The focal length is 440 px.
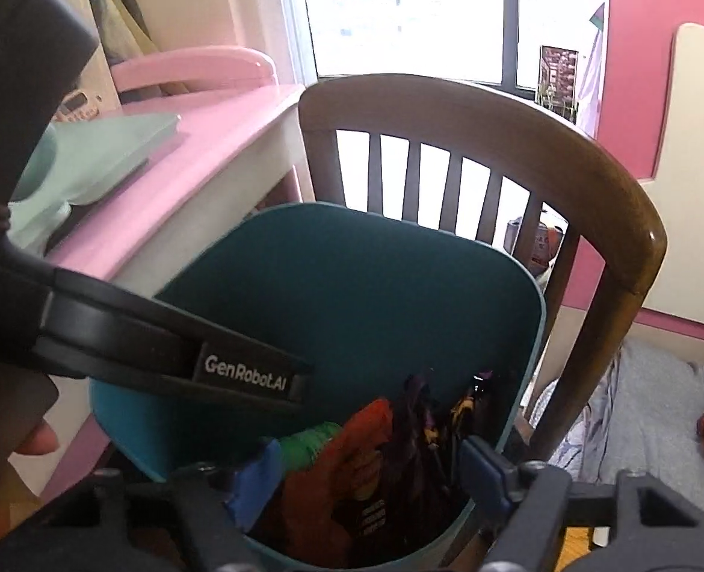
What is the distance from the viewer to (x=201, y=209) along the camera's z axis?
1.376 ft

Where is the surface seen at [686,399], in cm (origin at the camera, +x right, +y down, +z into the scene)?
(40.8, 12.7, 42.1)

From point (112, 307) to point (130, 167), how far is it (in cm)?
35.9

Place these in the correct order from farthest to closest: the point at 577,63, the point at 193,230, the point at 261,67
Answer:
the point at 577,63, the point at 261,67, the point at 193,230

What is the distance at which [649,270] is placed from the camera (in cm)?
26.2

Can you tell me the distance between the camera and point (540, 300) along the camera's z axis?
0.234m

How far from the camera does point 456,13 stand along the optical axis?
1.824 metres

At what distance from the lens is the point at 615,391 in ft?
1.469

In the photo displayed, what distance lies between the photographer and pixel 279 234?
0.338 meters

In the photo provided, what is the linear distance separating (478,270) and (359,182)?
35.6 centimetres

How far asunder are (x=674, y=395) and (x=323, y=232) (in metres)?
0.451

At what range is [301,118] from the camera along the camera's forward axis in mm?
529

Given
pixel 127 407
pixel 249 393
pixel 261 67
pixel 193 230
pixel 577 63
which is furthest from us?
pixel 577 63

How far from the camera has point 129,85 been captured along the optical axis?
0.637 meters

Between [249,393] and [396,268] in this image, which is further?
[396,268]

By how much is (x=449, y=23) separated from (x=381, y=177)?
1820 mm

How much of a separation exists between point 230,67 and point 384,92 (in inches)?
9.95

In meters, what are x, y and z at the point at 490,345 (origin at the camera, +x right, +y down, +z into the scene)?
(0.097, 0.040, 0.301)

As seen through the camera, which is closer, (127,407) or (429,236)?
(127,407)

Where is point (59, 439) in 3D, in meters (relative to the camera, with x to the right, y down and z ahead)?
(-0.239, 0.115, 0.290)

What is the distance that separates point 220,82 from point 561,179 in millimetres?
491

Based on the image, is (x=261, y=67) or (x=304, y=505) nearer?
(x=304, y=505)

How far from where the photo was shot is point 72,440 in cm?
30.6
